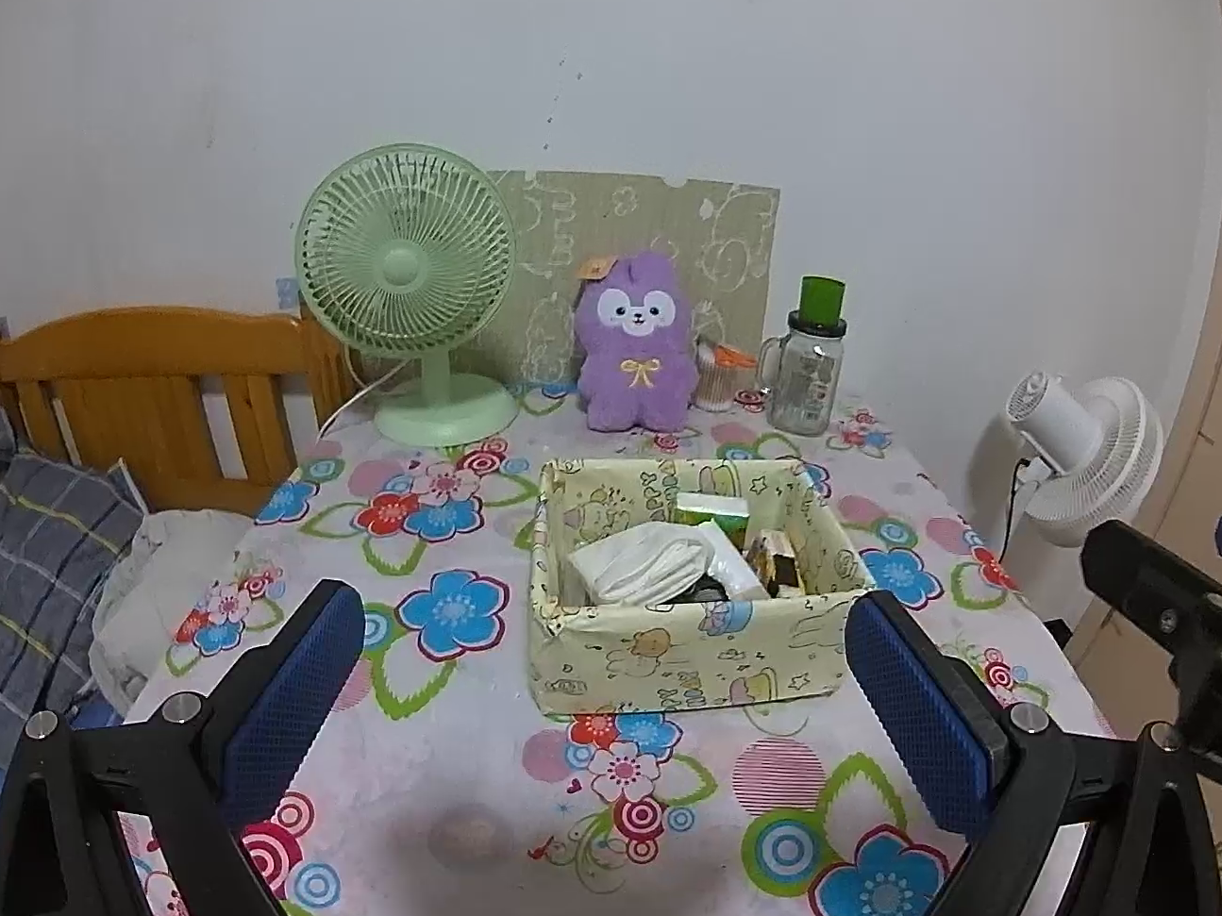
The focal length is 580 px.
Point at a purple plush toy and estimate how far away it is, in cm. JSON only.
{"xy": [636, 354], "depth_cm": 66.0}
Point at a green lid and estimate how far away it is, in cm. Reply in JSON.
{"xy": [822, 302], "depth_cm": 62.8}
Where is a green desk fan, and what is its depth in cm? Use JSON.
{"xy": [406, 288], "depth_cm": 50.9}
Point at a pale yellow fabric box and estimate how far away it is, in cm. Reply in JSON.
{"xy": [679, 656], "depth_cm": 29.9}
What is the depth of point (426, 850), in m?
0.24
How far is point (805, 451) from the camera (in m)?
0.65
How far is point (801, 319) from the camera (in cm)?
64.5
